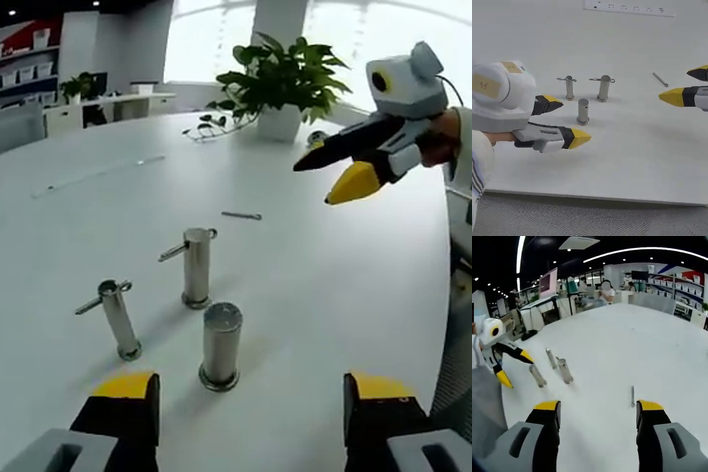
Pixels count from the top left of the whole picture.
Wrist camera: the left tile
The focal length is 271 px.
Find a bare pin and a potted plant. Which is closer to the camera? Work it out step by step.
Bare pin: at (220, 344), depth ~ 13.3 cm
Potted plant: at (285, 76), depth ~ 63.7 cm
Comparison: 13.3 < 63.7
Answer: bare pin
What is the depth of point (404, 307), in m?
0.24
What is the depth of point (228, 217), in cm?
34.4
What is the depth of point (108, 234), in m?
0.28
